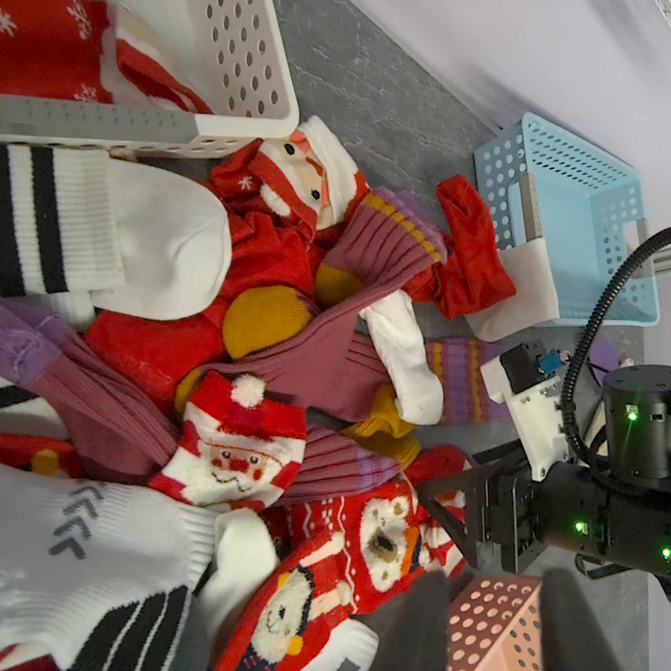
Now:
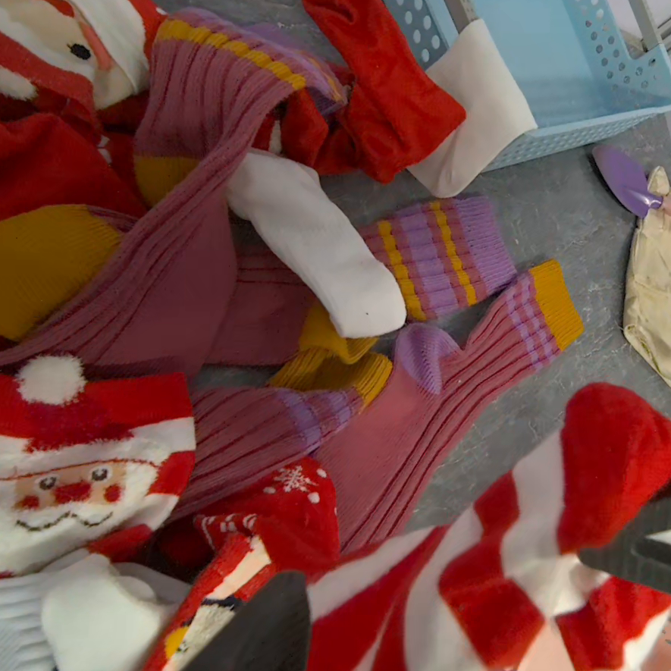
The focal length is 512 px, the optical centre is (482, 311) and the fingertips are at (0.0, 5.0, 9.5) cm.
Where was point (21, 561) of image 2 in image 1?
[201, 498]
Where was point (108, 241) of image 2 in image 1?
[304, 318]
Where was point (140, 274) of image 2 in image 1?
[310, 343]
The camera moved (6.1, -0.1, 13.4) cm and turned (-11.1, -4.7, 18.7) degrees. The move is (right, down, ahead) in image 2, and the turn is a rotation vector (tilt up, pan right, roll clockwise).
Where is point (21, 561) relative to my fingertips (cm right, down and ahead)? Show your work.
In image 1: (201, 498)
Lens distortion: small
Without the rotation = (201, 498) rotated by (11.1, 4.7, -18.7) degrees = (319, 454)
Shift in x = 319 − 21 = 298 px
Pixels from centre = 319 − 482 = -163 px
Depth = (focal length × move right − pixels from centre × move ahead) ÷ shift = (512 × 6.1 − (-163) × 13.4) ÷ 298 = (3123.2 − (-2184.2)) ÷ 298 = 5307.4 ÷ 298 = 17.8 cm
Right of the camera ≈ -16.1 cm
Down from the camera ≈ 8.2 cm
From the fingertips = (right, down, depth) − fingertips = (-16.1, 8.2, 17.8) − (0.0, 5.0, 9.5) = (-16.1, 3.2, 8.3) cm
Is that point where the fingertips would close? no
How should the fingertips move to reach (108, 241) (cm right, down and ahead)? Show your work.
In image 1: (304, 318)
Lens distortion: small
Without the rotation = (304, 318) rotated by (11.1, 4.7, -18.7) degrees = (344, 270)
Shift in x = 344 − 108 = 236 px
Pixels from centre = 344 − 482 = -138 px
Depth = (focal length × move right − pixels from centre × move ahead) ÷ shift = (512 × 6.1 − (-138) × 13.4) ÷ 236 = (3123.2 − (-1849.2)) ÷ 236 = 4972.4 ÷ 236 = 21.1 cm
Right of the camera ≈ -15.5 cm
Down from the camera ≈ -2.7 cm
From the fingertips = (right, down, depth) − fingertips = (-15.5, -2.7, 21.1) − (0.0, 5.0, 9.5) = (-15.5, -7.7, 11.6) cm
Is that point where the fingertips would close? no
